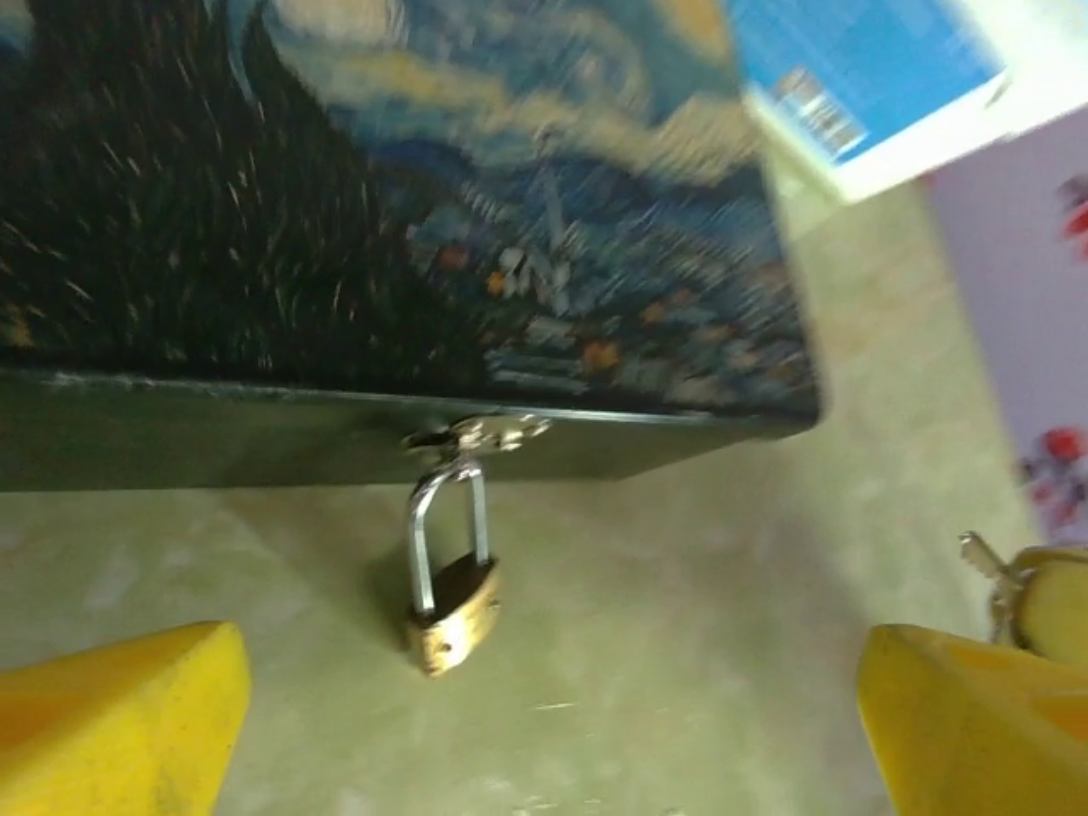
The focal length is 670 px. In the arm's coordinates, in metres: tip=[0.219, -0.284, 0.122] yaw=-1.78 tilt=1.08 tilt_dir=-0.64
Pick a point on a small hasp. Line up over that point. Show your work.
Small hasp: pixel (476, 434)
Where the gripper would land: (295, 651)
Offset right in the image: about 0.006 m
Offset up in the image: about 0.040 m
Image right, in the arm's axes = (cos(yaw), sin(yaw)) = (cos(-1.78), sin(-1.78)) = (-0.208, -0.978)
Image up, in the arm's axes = (-sin(yaw), cos(yaw)) = (0.978, -0.208)
Move = offset right * image right + offset up * image up = 0.006 * (-0.208, -0.978) + 0.040 * (0.978, -0.208) = (0.038, -0.014) m
Goal = tip + move = (0.219, -0.284) + (0.038, -0.014) = (0.257, -0.298) m
Distance to move = sqrt(0.038^2 + (-0.014)^2) = 0.040 m
Lined up to begin with (within 0.02 m)? 0.040 >= 0.02, so no
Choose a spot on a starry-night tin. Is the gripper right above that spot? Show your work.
Starry-night tin: pixel (425, 221)
Where the gripper would land: (295, 651)
Offset right in the image: about -0.015 m (measured in the arm's xy plane; from this camera angle, the point appears right of the landing spot)
Offset up in the image: about 0.077 m
Image right, in the arm's axes = (cos(yaw), sin(yaw)) = (cos(-1.78), sin(-1.78)) = (-0.208, -0.978)
Image up, in the arm's axes = (-sin(yaw), cos(yaw)) = (0.978, -0.208)
Move = offset right * image right + offset up * image up = -0.015 * (-0.208, -0.978) + 0.077 * (0.978, -0.208) = (0.078, -0.001) m
Goal = tip + move = (0.219, -0.284) + (0.078, -0.001) = (0.297, -0.285) m
Distance to move = sqrt(0.078^2 + (-0.001)^2) = 0.078 m
Lined up (within 0.02 m)? 0.078 >= 0.02, so no
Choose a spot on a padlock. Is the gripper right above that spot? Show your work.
Padlock: pixel (453, 604)
Where the gripper would land: (295, 651)
Offset right in the image: about 0.032 m
Offset up in the image: about 0.013 m
Image right, in the arm's axes = (cos(yaw), sin(yaw)) = (cos(-1.78), sin(-1.78)) = (-0.208, -0.978)
Image up, in the arm's axes = (-sin(yaw), cos(yaw)) = (0.978, -0.208)
Move = offset right * image right + offset up * image up = 0.032 * (-0.208, -0.978) + 0.013 * (0.978, -0.208) = (0.006, -0.034) m
Goal = tip + move = (0.219, -0.284) + (0.006, -0.034) = (0.225, -0.318) m
Distance to move = sqrt(0.006^2 + (-0.034)^2) = 0.035 m
Lined up (within 0.02 m)? 0.035 >= 0.02, so no
